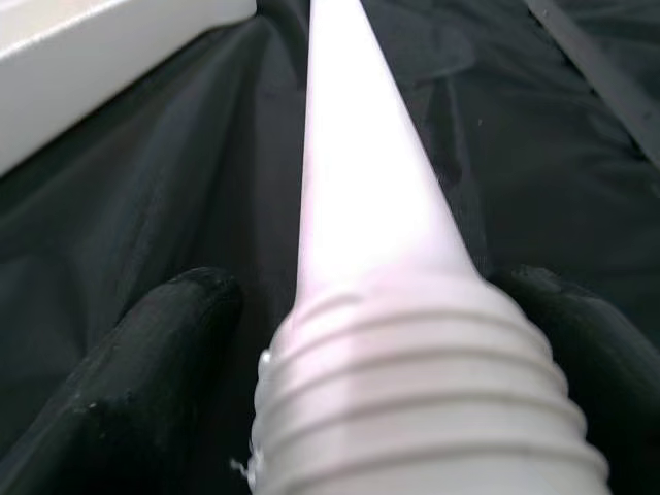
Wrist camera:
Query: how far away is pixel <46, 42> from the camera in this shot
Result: 15.2 cm.
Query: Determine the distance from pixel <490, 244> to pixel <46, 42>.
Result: 17.2 cm.
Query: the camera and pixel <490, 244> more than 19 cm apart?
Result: No.
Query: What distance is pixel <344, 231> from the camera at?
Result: 8.5 cm.
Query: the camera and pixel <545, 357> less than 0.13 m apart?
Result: Yes.
